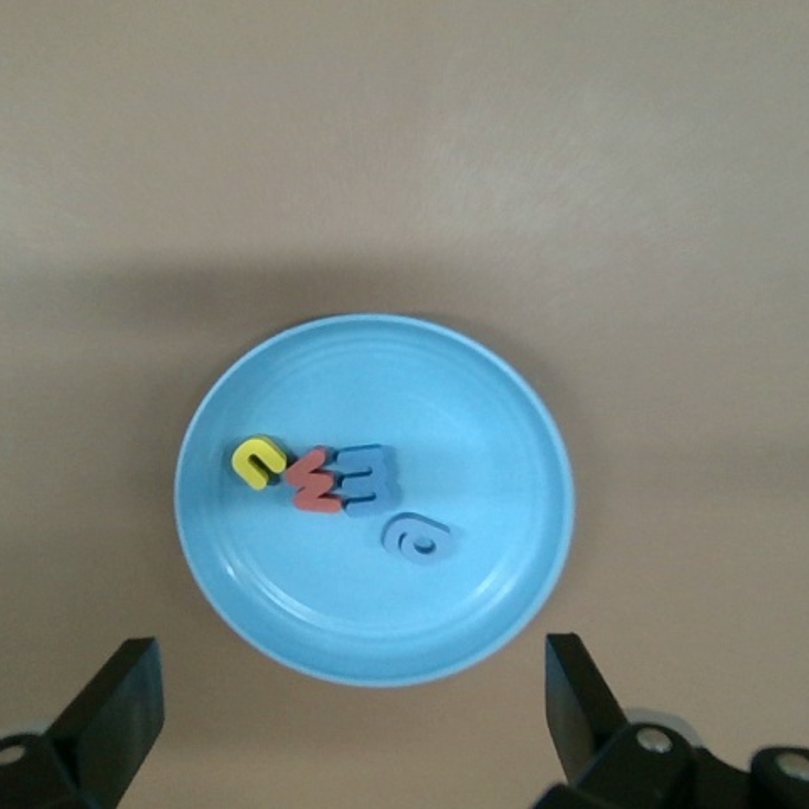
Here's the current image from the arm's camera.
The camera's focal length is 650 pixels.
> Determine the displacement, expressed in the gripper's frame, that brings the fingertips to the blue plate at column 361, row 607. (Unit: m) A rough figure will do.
left: 0.01, down: 0.07 and forward: 0.18
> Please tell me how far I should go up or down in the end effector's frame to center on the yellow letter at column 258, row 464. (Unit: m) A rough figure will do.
up: 0.01
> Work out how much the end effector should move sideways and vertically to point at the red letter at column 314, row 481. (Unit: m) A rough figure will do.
left: 0.03 and up: 0.00
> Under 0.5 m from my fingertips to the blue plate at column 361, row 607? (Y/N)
Y
